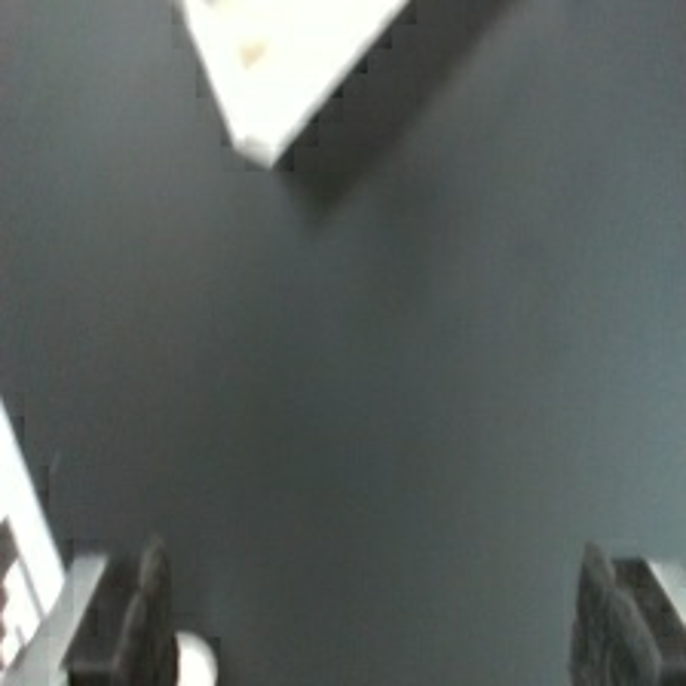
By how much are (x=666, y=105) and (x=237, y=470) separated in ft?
0.541

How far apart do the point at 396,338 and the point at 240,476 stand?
6.6 cm

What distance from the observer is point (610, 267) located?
0.163m

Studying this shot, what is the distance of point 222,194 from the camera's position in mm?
181

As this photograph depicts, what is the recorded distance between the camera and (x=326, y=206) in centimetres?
17.6

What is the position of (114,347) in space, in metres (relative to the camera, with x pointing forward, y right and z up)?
(0.189, -0.091, -0.002)

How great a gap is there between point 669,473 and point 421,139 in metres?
0.105

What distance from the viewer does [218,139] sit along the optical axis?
0.181 metres

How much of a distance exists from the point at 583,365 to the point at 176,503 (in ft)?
0.499

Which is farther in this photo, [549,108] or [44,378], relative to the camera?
[44,378]

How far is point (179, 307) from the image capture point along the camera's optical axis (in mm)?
185

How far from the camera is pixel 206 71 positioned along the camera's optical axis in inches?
7.07

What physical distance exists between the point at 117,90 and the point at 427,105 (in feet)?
0.382

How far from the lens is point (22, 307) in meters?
0.193

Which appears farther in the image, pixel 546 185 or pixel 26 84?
pixel 26 84

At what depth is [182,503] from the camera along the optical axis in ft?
0.617

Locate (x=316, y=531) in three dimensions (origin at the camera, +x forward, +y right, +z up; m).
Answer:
(0.181, -0.012, -0.041)

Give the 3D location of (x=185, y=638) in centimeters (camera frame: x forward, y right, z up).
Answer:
(18.8, -6.3, -6.6)

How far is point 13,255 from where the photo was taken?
192 millimetres

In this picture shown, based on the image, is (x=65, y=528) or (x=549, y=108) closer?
(x=549, y=108)

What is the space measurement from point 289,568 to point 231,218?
77 millimetres
